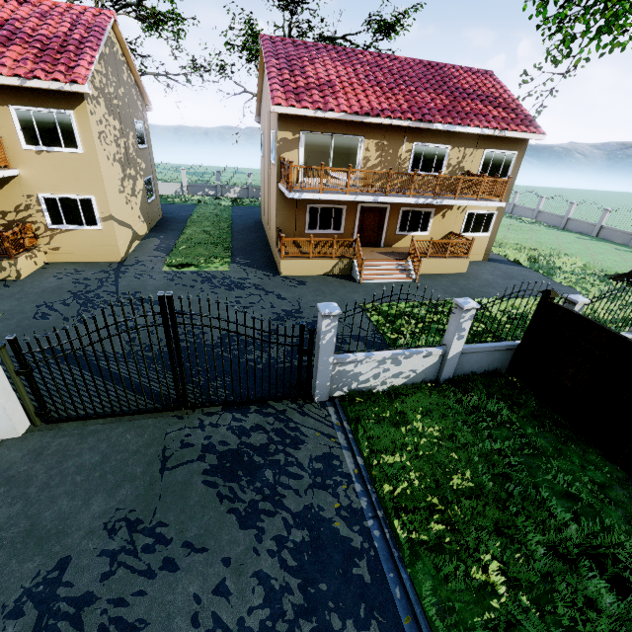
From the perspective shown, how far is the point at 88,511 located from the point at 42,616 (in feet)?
4.33

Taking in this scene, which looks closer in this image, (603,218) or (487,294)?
(487,294)

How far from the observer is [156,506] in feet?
17.3

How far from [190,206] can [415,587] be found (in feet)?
93.3

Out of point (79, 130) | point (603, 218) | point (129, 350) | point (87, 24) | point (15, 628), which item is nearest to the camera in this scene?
point (15, 628)

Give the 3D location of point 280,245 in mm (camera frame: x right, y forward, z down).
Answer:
(-1635, 14734, -3292)

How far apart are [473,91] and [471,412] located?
17534 millimetres

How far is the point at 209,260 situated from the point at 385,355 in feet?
37.1

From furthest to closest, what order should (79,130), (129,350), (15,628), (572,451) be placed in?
(79,130)
(129,350)
(572,451)
(15,628)

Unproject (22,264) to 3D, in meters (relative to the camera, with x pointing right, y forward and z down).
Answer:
(-11.59, 12.47, -2.05)

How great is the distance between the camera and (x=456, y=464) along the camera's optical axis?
614cm

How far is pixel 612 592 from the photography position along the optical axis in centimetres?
466

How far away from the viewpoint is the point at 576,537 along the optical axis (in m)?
5.16

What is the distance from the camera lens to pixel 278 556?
477cm

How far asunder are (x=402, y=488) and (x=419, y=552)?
938 mm

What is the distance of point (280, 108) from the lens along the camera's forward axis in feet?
41.8

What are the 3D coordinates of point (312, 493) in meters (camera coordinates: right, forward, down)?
(-0.06, 5.67, 3.18)

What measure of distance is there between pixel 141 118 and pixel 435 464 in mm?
23433

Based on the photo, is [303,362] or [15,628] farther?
[303,362]

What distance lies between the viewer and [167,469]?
5.85m

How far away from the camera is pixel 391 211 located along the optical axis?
16531mm

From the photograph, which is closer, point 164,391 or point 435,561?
point 435,561

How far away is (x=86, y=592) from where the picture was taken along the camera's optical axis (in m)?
4.24
